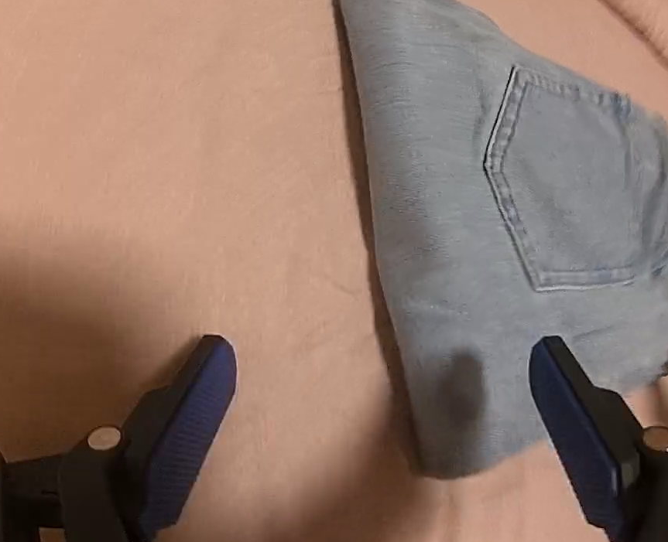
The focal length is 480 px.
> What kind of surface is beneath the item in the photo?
A peach-pink fabric sheet
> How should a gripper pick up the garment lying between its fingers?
Pinch a folded edge and lift gently
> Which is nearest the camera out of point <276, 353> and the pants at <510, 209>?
Going with point <276, 353>.
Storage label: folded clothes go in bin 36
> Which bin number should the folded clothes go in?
Bin 36
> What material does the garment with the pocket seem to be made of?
Blue denim
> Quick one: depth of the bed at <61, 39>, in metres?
The depth is 0.109 m.
